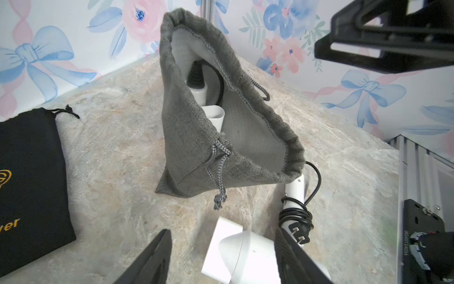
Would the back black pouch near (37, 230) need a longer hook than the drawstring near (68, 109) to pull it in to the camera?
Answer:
no
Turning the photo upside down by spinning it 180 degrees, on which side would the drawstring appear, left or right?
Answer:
right
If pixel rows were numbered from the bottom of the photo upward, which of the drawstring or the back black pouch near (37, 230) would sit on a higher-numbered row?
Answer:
the drawstring
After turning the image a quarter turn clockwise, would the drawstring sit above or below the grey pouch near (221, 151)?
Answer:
above
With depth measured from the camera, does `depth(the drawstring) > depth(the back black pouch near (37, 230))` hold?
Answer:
yes
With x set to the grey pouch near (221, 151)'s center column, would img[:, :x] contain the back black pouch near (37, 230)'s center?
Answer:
yes
